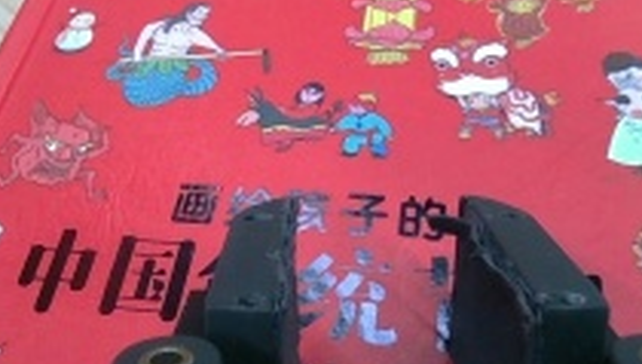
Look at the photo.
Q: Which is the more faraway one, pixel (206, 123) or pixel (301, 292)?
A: Pixel (206, 123).
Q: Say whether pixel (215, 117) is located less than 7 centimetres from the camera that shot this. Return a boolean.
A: False
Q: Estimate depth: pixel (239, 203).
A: 13.4 centimetres.
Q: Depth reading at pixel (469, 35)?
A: 15.3 centimetres.
